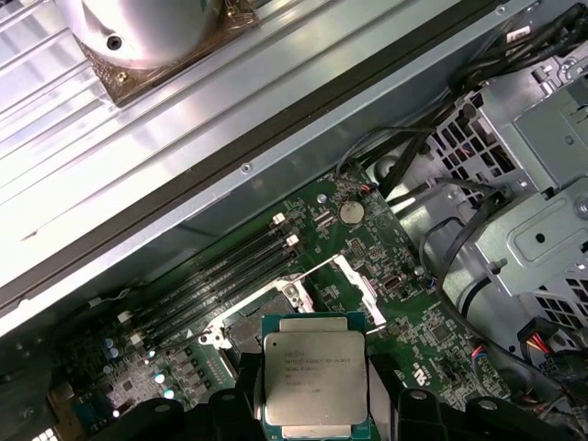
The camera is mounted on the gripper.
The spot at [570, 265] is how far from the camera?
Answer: 22.1 centimetres.
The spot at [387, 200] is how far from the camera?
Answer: 32.5 centimetres.
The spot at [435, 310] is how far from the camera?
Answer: 30.0 centimetres.
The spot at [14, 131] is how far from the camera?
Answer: 33.8 centimetres.
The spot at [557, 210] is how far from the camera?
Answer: 22.3 centimetres.
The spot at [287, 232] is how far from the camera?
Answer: 30.7 centimetres.
